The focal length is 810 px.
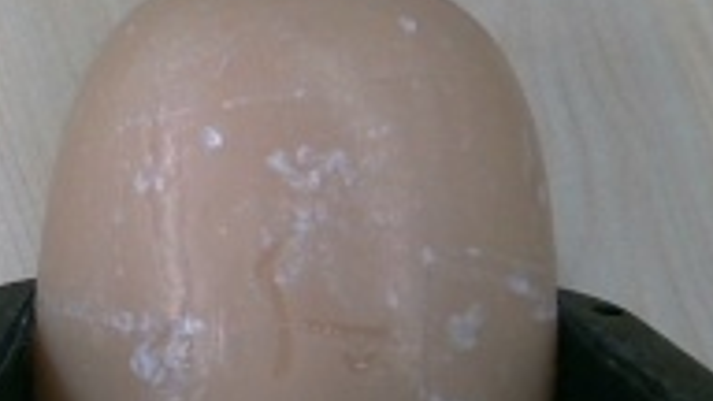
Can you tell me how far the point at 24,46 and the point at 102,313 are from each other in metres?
0.09

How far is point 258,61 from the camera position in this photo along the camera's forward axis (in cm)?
7.5

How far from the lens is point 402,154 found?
0.247 ft

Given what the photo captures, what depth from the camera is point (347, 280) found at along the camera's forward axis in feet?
0.23

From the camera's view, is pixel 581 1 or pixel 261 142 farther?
pixel 581 1

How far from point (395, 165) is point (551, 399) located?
31 mm

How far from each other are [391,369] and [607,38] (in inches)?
4.56

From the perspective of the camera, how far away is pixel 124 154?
0.07 metres

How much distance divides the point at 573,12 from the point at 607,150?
0.03 metres

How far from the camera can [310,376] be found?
0.07 metres

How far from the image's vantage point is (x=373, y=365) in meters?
0.07

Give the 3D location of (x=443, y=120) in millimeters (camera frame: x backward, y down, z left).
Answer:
(-78, -7, -8)

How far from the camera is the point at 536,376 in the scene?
0.270ft

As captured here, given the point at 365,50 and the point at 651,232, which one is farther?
the point at 651,232

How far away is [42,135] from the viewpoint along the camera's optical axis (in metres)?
0.14

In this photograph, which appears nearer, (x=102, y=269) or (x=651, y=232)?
(x=102, y=269)

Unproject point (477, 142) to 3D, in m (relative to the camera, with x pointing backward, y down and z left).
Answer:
(-0.080, -0.005, -0.011)

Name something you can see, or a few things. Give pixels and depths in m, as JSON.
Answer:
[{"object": "rounded beige soap bar", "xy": [291, 332], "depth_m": 0.070}]
